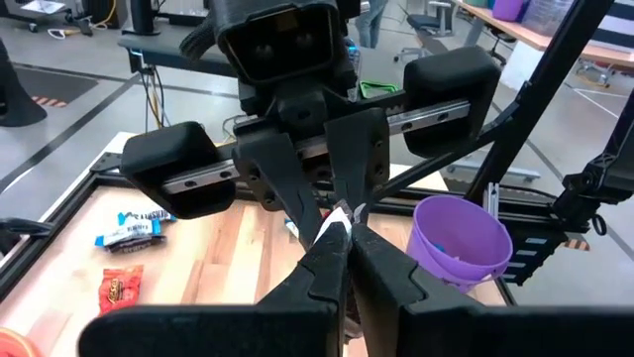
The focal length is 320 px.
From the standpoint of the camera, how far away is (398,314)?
60 mm

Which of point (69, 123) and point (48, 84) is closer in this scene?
point (69, 123)

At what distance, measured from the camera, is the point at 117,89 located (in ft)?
8.479

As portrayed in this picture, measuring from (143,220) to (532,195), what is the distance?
31.83 inches

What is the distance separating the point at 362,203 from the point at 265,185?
0.167 ft

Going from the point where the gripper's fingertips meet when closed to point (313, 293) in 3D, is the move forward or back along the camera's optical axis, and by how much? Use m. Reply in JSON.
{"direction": "back", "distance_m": 0.048}

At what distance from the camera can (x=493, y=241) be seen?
1.609 feet

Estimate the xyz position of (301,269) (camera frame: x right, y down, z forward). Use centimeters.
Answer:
(-0.4, 2.0, 7.2)

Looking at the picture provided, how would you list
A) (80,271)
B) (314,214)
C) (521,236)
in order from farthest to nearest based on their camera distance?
(521,236) → (80,271) → (314,214)

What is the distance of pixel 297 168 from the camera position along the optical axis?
0.150 m

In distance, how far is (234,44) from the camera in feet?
0.446

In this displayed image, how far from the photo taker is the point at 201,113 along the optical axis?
2518mm

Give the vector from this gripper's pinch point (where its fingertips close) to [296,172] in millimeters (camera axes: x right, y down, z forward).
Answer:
(-21, -23, 40)

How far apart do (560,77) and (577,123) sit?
344.0 centimetres

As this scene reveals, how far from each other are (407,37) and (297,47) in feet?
12.751

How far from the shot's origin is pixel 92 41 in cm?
323.9

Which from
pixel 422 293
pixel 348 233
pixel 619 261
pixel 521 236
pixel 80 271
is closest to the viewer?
pixel 422 293

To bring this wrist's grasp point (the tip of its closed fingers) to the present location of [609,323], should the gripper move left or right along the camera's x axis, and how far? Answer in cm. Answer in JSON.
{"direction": "right", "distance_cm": 2.2}

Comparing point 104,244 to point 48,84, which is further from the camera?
point 48,84

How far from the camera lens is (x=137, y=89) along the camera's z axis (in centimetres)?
263.9

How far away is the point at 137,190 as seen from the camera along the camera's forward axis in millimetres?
591

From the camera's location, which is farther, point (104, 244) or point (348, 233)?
point (104, 244)

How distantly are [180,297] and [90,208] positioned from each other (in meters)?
0.247

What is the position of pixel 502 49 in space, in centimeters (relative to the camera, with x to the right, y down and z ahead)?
(222.6, -161.0, 386.9)

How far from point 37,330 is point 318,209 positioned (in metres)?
0.452

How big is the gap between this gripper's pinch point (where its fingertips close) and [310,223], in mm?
36

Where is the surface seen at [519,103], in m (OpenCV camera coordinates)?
(0.319, -0.124, 0.508)
